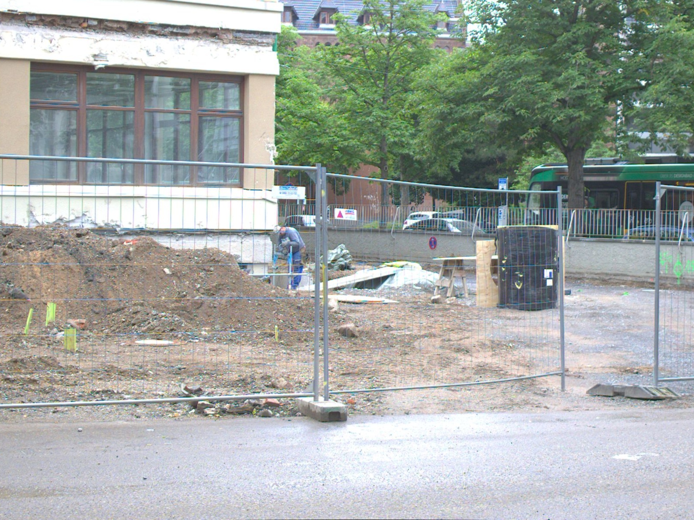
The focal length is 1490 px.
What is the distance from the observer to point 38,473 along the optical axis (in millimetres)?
9252

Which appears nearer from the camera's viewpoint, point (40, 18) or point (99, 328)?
point (99, 328)

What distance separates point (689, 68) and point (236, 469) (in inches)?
1339

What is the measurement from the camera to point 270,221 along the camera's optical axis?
110 feet

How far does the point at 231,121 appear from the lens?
109 feet

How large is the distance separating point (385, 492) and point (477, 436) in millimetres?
2303

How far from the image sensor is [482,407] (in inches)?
505

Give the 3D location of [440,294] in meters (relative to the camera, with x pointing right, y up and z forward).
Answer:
(1.87, -0.69, 29.56)

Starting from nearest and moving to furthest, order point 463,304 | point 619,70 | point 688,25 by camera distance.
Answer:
point 463,304 → point 688,25 → point 619,70

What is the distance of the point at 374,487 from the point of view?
9042mm

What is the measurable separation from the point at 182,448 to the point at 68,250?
10.5 metres

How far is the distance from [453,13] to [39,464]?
151ft

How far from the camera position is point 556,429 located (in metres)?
11.7

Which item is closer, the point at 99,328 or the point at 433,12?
the point at 99,328

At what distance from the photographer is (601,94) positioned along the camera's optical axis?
41.3 m

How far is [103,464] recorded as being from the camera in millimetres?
9687

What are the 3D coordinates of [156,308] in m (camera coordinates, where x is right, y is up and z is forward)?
(-2.49, -0.63, 19.43)

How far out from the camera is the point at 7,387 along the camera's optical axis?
1285cm

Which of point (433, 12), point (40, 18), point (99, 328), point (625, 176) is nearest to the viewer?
point (99, 328)

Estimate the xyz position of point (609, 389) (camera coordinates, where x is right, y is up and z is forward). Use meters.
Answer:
(2.48, -1.22, 14.02)

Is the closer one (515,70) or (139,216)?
(139,216)

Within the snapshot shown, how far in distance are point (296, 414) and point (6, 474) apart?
3350 mm

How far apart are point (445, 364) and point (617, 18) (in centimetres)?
3017
